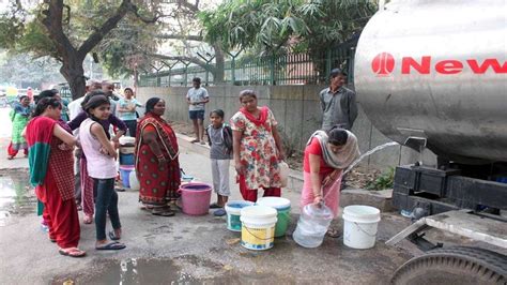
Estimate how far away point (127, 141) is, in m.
6.480
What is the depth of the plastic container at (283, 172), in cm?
493.4
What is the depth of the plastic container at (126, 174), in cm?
651.0
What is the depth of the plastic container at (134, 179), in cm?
635.9
